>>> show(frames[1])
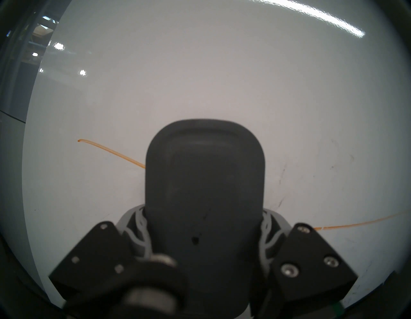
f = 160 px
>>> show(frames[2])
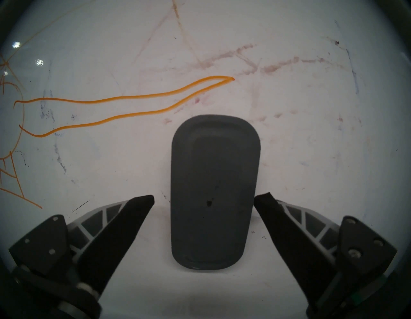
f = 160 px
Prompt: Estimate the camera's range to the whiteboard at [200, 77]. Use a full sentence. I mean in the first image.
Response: Looking through the camera, the whiteboard at [200, 77] is about 7.8 inches away.

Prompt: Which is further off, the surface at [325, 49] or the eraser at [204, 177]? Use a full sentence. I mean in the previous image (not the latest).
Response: Comparing how far the surface at [325, 49] and the eraser at [204, 177] are from the camera, the farther is the surface at [325, 49].

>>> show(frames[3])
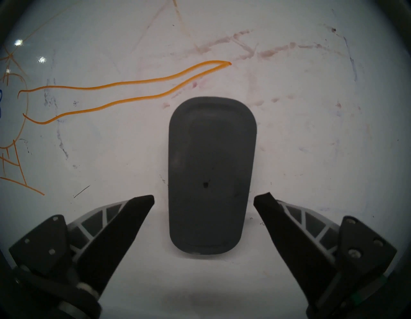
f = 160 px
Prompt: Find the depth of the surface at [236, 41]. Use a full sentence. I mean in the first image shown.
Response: Looking through the camera, the surface at [236, 41] is about 7.8 inches away.

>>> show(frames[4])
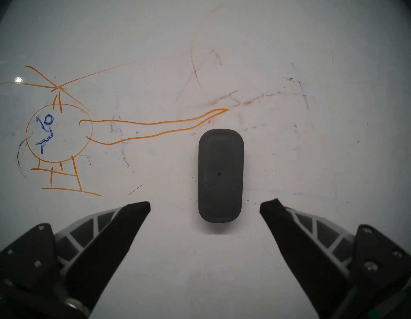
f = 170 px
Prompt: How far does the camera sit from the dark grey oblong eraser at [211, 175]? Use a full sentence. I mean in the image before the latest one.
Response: The depth of the dark grey oblong eraser at [211, 175] is 4.2 inches.

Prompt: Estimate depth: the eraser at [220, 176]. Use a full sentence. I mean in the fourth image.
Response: From the lens, the eraser at [220, 176] is about 8.7 inches away.

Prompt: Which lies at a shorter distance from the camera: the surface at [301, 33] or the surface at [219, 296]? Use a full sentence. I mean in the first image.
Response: Checking the surface at [301, 33] against the surface at [219, 296], the one with less depth is the surface at [219, 296].

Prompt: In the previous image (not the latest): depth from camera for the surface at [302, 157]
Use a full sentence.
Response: From the lens, the surface at [302, 157] is about 5.1 inches away.

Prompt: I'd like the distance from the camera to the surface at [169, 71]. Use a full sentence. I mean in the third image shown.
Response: The distance between the lens and the surface at [169, 71] is 4.4 inches.

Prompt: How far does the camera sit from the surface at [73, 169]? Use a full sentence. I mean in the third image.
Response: Seen from the camera, the surface at [73, 169] lies at a depth of 5.1 inches.

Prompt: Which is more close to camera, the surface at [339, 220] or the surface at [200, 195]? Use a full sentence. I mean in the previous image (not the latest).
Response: The surface at [339, 220] and the surface at [200, 195] differ in depth, and the closer of them is the surface at [200, 195].

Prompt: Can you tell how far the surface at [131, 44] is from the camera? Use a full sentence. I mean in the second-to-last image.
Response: The range from the camera to the surface at [131, 44] is 4.2 inches.

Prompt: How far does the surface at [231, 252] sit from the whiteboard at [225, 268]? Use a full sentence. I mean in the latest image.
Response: Between the whiteboard at [225, 268] and the surface at [231, 252], the distance is 1.2 inches.

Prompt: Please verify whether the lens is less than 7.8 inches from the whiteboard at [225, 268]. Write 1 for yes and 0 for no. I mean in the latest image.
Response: 0

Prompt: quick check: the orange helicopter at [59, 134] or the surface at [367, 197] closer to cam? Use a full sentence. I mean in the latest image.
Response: Of the orange helicopter at [59, 134] and the surface at [367, 197], the camera is closer to the orange helicopter at [59, 134].

